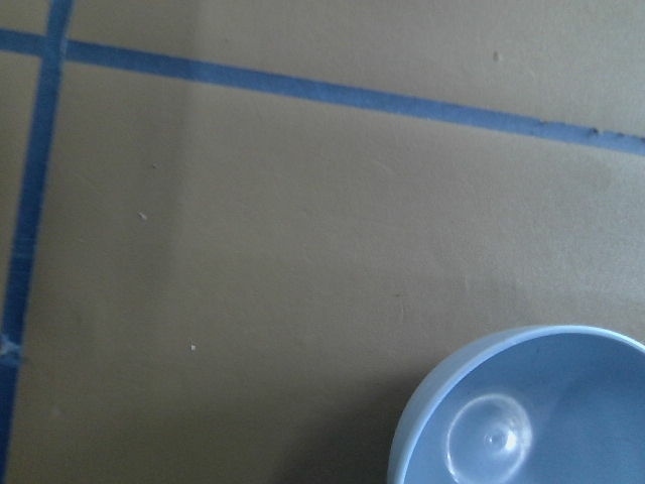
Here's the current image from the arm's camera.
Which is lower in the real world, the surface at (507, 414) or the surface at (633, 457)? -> surface at (507, 414)
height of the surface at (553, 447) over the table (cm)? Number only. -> 1.9
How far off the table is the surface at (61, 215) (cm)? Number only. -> 0.0
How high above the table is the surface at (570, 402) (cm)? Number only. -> 2.7
